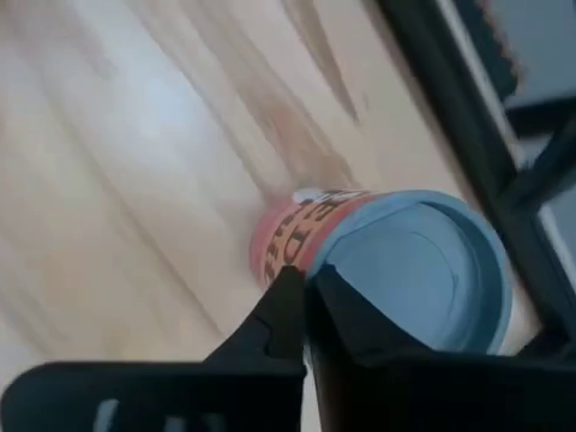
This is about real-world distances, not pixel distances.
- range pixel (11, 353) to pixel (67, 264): 0.048 m
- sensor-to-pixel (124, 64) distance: 0.179 m
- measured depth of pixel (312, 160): 0.213 m
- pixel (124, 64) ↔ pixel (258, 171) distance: 0.082 m
